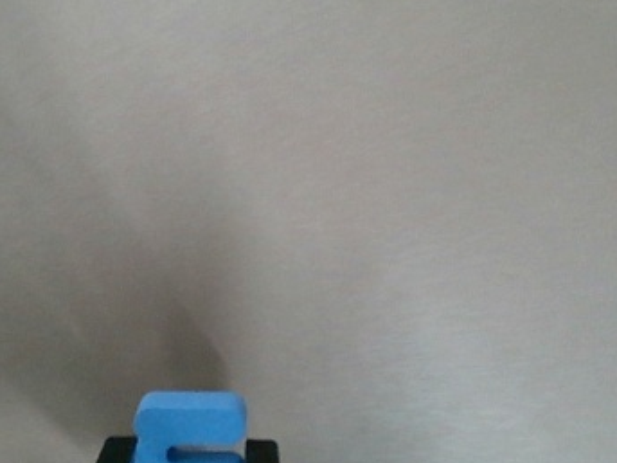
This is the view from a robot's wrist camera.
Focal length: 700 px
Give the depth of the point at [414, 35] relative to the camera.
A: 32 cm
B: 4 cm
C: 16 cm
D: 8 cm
C

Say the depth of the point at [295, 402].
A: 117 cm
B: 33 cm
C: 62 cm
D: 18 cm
D

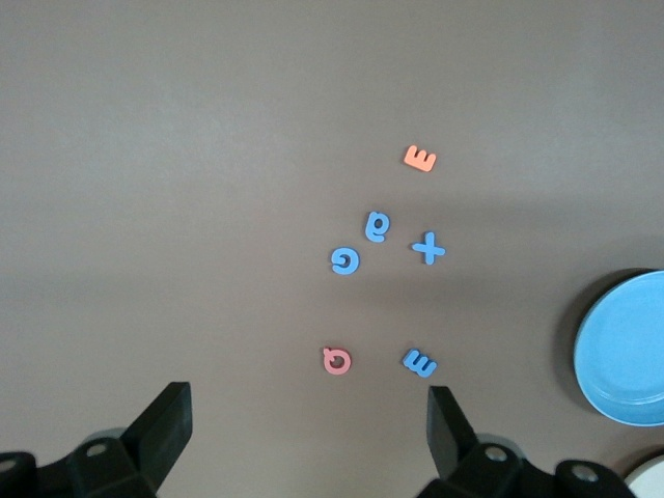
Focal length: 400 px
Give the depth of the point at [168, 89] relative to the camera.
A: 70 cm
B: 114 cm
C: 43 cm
C

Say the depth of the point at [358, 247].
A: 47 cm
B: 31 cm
A

